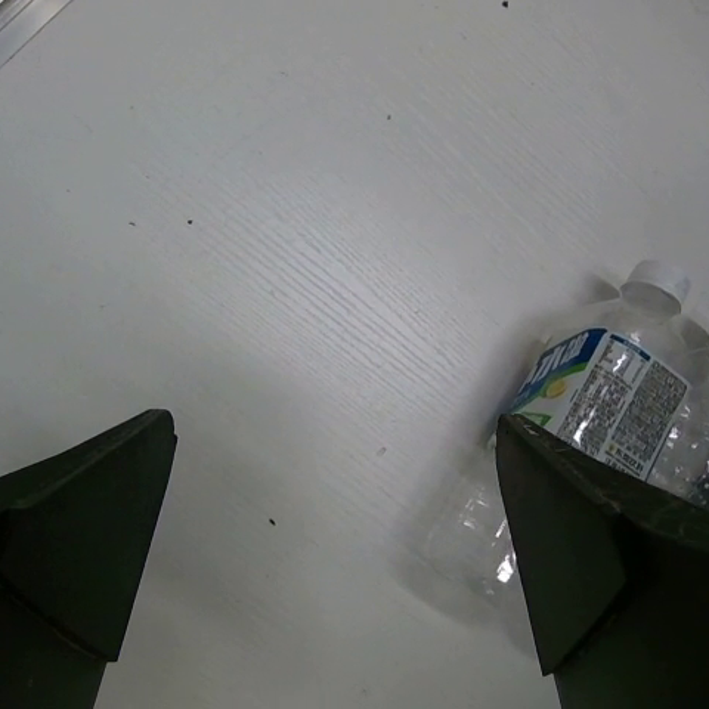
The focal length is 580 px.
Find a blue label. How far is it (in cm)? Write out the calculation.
Position in the image: (567, 355)
Endpoints: (521, 385), (604, 335)
Size in pixels = sqrt((604 - 521)**2 + (385 - 335)**2) = 97 px
Actual size ~ 5.0 cm
Depth = focal length * actual size / size in pixels = 580 * 5.0 / 97 = 29.9 cm
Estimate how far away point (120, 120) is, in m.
0.276
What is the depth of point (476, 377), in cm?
31.8
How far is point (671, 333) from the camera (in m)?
0.280
